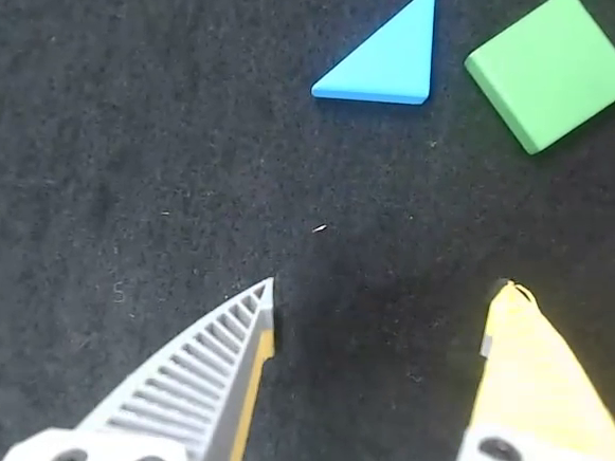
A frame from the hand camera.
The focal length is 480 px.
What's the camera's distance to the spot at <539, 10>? Around 138 mm.
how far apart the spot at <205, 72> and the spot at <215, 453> About 111 mm, straight-line.
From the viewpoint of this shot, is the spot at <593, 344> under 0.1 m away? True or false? false
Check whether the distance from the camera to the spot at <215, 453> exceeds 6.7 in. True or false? false
